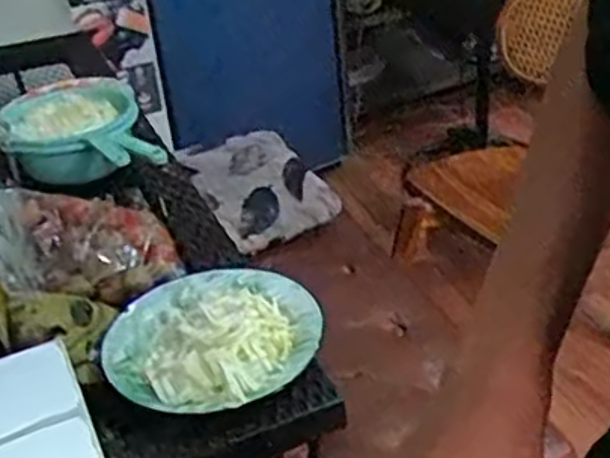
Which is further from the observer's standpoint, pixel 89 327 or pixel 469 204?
pixel 469 204

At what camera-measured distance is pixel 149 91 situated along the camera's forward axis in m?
2.181

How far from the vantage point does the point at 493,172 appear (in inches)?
70.22

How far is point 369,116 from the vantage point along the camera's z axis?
284.7 centimetres

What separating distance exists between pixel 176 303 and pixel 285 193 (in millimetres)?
748

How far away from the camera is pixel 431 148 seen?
2.614 metres

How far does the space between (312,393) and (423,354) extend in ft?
2.003

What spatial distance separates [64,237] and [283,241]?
27.26 inches

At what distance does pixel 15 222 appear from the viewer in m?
0.892

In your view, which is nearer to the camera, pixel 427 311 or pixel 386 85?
pixel 427 311

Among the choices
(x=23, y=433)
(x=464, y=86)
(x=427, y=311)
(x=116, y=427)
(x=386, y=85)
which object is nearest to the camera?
(x=23, y=433)

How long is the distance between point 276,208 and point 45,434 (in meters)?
1.081

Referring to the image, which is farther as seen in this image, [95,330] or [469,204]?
[469,204]

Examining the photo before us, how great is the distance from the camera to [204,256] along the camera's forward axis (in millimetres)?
1035

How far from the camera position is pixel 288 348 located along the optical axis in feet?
2.706

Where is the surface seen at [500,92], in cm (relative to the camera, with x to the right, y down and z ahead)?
(63.6, -44.3, 266.2)

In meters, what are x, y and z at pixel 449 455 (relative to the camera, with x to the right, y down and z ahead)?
(0.058, 0.091, 0.333)

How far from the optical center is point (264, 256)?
1529 mm

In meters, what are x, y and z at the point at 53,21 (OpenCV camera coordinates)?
(-0.522, -0.433, 1.783)

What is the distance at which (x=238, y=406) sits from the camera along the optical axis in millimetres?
758

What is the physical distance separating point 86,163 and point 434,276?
85.9cm

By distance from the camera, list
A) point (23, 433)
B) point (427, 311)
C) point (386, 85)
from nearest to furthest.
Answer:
point (23, 433), point (427, 311), point (386, 85)

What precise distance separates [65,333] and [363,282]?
747 millimetres
